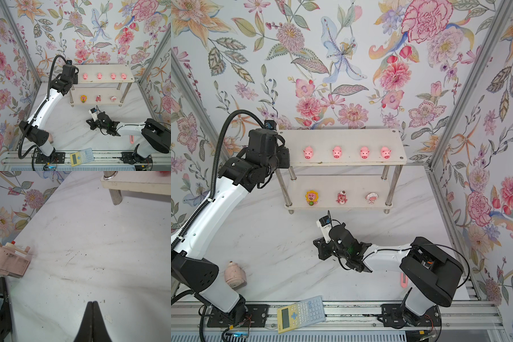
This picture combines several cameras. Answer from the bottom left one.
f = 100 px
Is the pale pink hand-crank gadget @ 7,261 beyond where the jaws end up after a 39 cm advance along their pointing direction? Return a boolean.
false
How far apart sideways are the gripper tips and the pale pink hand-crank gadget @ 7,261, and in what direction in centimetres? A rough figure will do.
left: 23 cm
